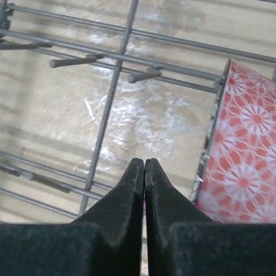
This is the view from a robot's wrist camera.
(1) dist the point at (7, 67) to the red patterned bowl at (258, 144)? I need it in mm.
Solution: 249 millimeters
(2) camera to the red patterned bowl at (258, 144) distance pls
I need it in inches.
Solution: 5 inches
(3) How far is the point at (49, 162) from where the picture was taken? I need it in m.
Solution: 0.30 meters
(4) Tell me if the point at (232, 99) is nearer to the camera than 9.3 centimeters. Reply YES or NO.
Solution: NO
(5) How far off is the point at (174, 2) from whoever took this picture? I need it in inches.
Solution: 11 inches
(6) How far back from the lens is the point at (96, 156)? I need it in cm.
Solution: 25 centimeters
